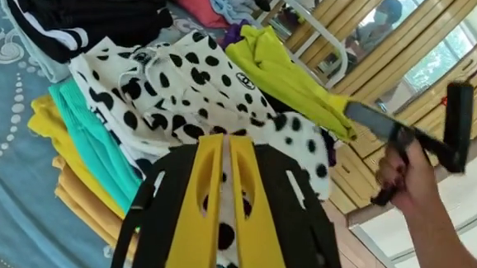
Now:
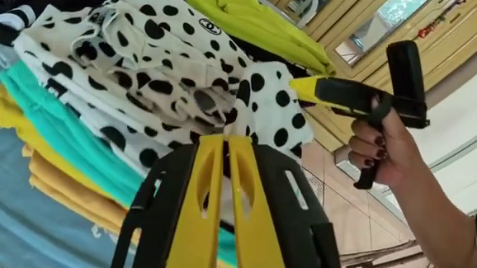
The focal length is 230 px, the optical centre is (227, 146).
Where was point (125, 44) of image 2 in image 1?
[166, 86]
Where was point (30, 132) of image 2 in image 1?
[67, 147]
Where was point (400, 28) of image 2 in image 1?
[425, 94]
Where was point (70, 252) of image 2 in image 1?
[79, 266]
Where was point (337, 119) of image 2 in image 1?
[353, 179]
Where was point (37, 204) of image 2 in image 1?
[57, 214]
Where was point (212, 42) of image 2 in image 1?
[246, 96]
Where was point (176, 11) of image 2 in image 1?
[216, 62]
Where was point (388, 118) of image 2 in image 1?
moved
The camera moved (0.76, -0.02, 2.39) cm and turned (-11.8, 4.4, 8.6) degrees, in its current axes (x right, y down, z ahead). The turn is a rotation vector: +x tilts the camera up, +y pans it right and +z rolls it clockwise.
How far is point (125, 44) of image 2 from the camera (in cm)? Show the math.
Match in image 1: (166, 86)
Lens distortion: too large to triangulate
Estimated depth ≈ 24.2 cm
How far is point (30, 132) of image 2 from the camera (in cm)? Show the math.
Match in image 1: (67, 147)
Lens distortion: too large to triangulate
Estimated depth ≈ 22.3 cm
